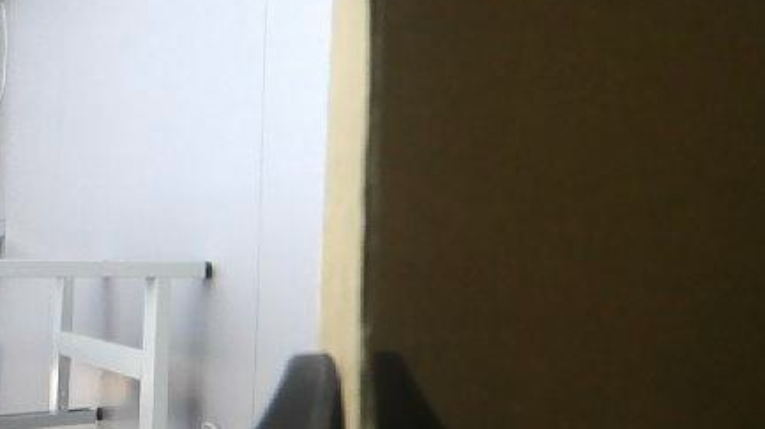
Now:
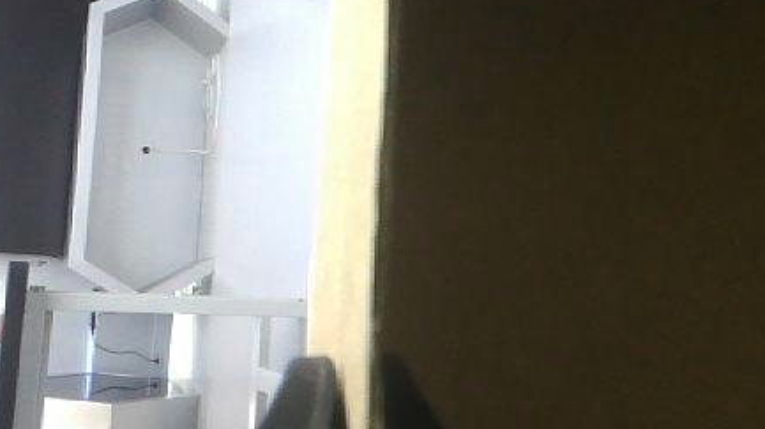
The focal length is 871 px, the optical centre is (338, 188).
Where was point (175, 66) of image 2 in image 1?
out of view
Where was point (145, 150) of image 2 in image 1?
out of view
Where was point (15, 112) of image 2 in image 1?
out of view
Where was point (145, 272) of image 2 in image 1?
out of view
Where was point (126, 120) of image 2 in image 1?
out of view
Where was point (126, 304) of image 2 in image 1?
out of view
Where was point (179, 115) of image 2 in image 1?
out of view
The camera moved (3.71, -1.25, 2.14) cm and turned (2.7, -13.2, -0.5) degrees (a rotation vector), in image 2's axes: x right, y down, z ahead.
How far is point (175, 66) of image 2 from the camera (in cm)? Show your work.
Same point in image 1: out of view, so can't triangulate
Depth ≈ 520.6 cm
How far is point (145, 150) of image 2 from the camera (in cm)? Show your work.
Same point in image 1: out of view, so can't triangulate
Depth ≈ 507.9 cm
